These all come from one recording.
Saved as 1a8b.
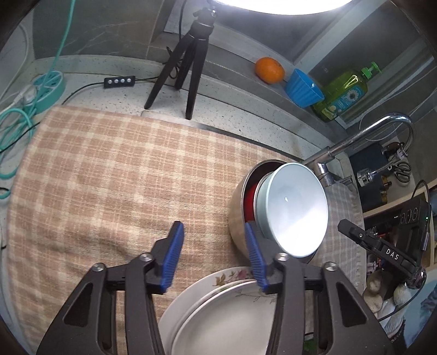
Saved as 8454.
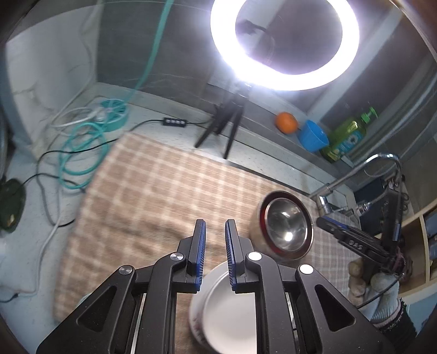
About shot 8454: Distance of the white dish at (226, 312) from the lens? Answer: It's roughly 0.223 m from the lens.
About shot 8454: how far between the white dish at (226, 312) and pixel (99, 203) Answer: About 0.295 m, straight-line.
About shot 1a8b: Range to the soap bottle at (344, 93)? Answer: Around 0.321 m.
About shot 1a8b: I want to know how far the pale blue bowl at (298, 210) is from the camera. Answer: Its depth is about 0.188 m.
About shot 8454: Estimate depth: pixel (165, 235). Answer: I'd say 0.270 m.
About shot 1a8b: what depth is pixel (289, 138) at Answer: It's roughly 0.447 m from the lens.
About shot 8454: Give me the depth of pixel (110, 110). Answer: The depth is 0.361 m.
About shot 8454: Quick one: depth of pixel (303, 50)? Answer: Roughly 0.204 m from the viewpoint.
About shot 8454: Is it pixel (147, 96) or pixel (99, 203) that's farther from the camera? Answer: Looks like pixel (147, 96).
